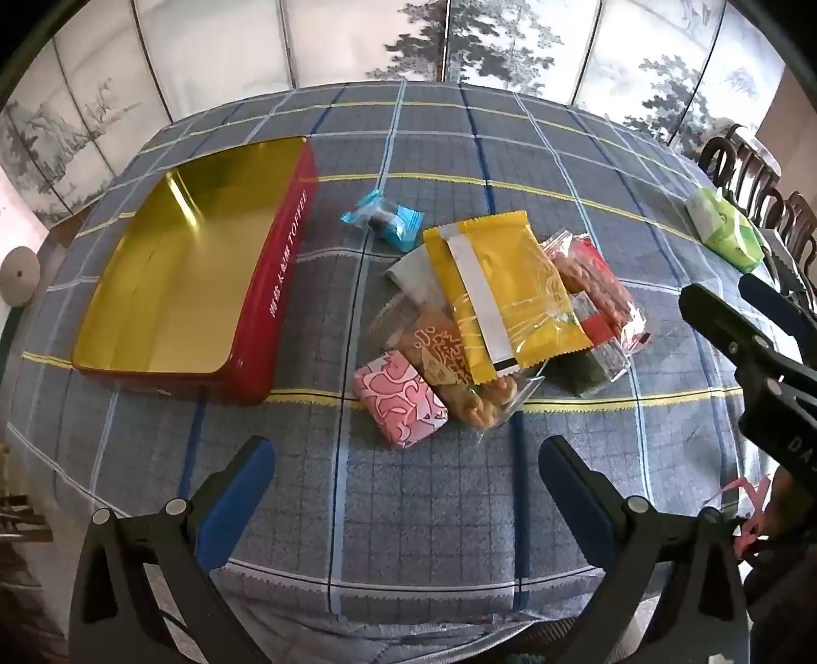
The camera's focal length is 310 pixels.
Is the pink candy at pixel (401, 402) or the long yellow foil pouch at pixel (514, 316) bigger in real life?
the long yellow foil pouch
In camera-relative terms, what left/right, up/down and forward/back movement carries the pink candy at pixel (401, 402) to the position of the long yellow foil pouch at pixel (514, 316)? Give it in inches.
right 2.3 in, up 1.7 in, back 0.1 in
